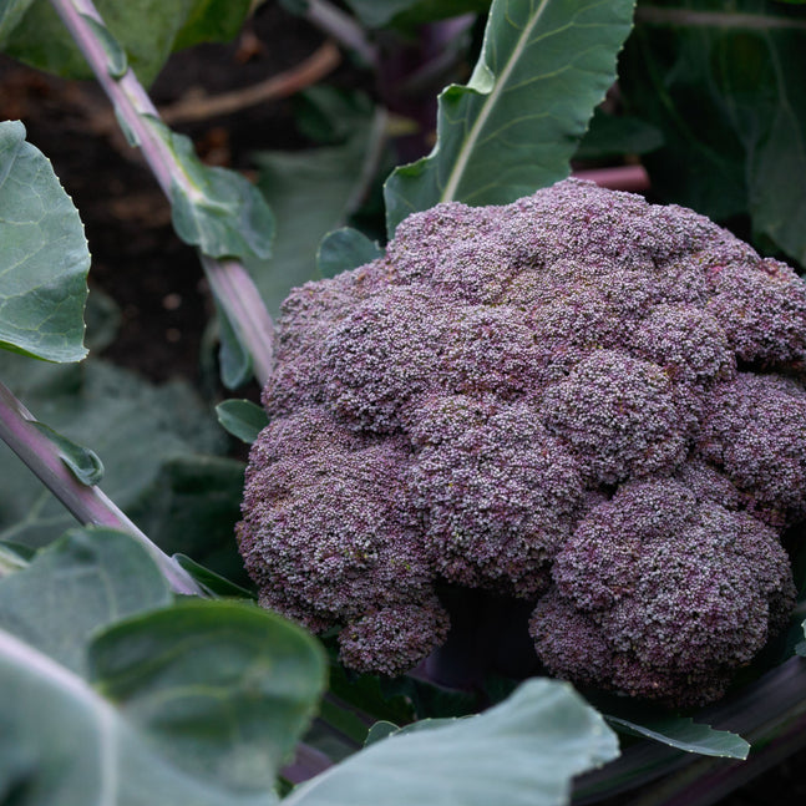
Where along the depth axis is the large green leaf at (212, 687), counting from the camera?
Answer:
~11.8 inches.
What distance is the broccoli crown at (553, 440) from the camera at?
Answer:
~16.0 inches.
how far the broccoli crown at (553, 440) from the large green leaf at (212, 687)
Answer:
~5.4 inches.
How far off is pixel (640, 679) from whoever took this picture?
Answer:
~15.6 inches.
